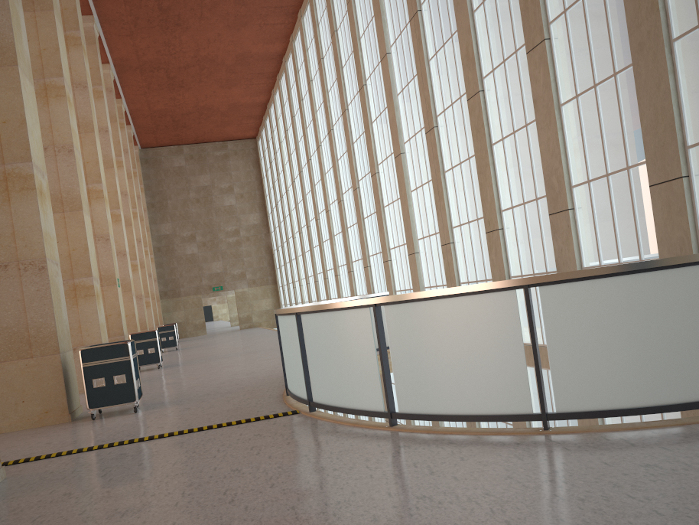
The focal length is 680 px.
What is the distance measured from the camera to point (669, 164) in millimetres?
10974

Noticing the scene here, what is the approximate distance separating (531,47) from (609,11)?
99.6 inches

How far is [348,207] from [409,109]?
1045 centimetres

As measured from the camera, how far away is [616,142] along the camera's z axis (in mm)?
12474

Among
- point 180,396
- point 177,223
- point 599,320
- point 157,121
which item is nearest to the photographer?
point 599,320

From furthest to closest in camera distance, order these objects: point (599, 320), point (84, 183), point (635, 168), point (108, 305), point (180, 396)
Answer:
point (108, 305), point (84, 183), point (180, 396), point (635, 168), point (599, 320)

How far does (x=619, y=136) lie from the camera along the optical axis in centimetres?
1235

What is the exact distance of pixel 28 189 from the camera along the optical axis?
47.4ft

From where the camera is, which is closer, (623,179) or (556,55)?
(623,179)

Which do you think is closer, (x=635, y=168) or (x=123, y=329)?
(x=635, y=168)

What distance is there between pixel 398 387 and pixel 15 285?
31.1 ft

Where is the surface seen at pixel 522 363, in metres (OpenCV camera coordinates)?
(1.99, 1.16, 7.74)

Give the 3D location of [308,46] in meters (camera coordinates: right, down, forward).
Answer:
(-2.19, -11.51, 36.84)

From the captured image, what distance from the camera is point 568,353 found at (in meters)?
7.51

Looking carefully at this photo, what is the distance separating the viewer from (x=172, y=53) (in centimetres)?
4048

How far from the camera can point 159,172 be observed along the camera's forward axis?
61337mm

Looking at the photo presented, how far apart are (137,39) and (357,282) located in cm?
1853

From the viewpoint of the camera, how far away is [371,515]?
5.58 m

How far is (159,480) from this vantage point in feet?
25.8

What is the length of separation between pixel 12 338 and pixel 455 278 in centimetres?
1203

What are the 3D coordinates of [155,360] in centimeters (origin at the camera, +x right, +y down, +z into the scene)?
(-754, 382, 2610)

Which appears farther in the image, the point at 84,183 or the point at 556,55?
the point at 84,183

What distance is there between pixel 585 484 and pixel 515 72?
39.2 ft
